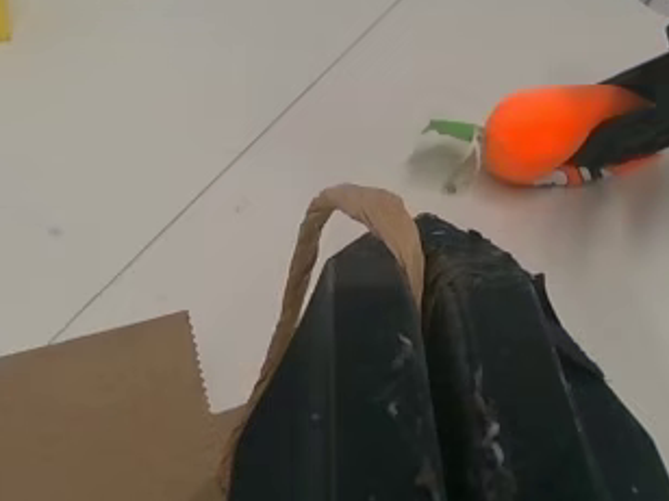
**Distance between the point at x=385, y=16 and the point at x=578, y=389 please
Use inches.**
23.7 in

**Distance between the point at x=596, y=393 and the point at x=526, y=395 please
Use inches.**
0.3 in

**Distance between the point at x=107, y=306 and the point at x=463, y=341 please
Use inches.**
13.0 in

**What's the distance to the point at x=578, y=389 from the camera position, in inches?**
2.6 in

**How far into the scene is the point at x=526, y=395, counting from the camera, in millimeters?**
64 mm

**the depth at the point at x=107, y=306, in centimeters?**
37.9 cm

